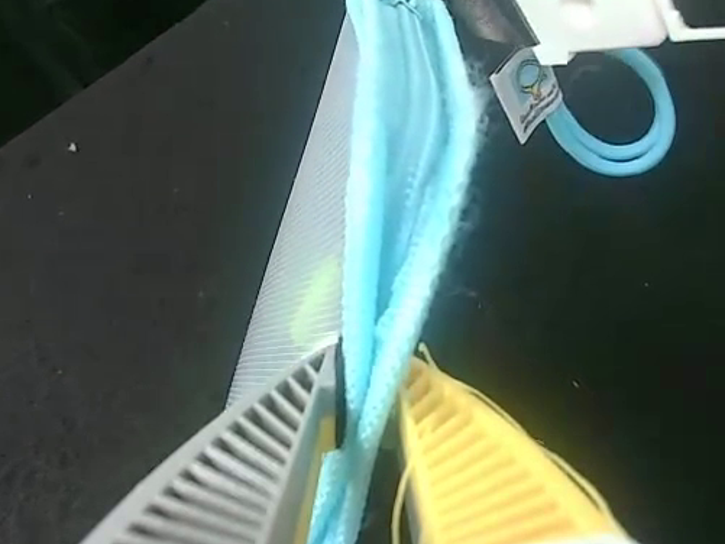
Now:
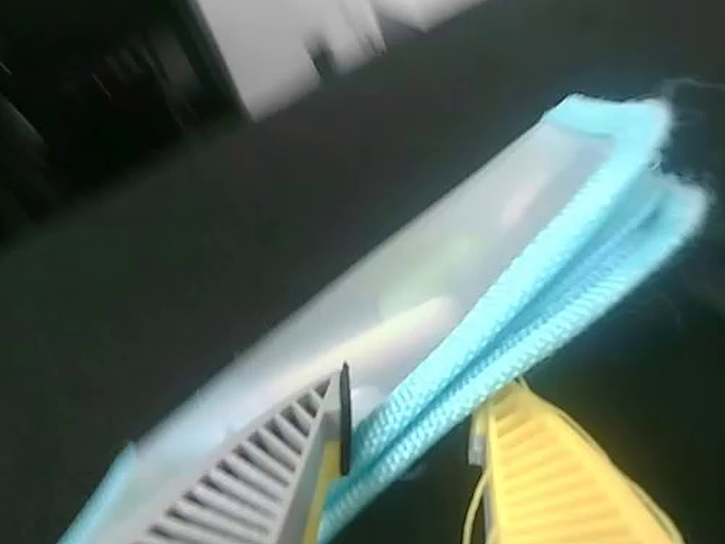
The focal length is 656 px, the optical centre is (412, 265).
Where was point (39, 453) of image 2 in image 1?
[186, 273]
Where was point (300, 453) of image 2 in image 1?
on the gripper
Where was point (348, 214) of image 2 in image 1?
hidden
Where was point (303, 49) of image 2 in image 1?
out of view
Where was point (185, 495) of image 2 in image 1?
on the gripper
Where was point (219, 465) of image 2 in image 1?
on the gripper
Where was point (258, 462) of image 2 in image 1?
on the gripper
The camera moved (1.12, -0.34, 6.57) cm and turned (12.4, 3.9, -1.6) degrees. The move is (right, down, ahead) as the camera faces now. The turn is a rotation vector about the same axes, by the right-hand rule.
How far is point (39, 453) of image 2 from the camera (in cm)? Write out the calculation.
In image 1: (186, 273)
Lens distortion: small
Corrected for the turn = (186, 273) rotated by (-12.4, -3.9, 1.6) degrees = (126, 412)
Parallax in x = 126 - 39 = 87 px
Pixels from centre = 126 - 412 = -286 px
Depth = (focal length · move right - pixels from centre · move ahead) / parallax = (656 · 1.12 - (-286) · 6.57) / 87 = (734.72 - (-1879.02)) / 87 = 2613.74 / 87 = 30.0 cm
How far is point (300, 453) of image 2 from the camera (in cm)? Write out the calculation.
In image 1: it moves with the camera, so can't triangulate
Depth ≈ 10.5 cm
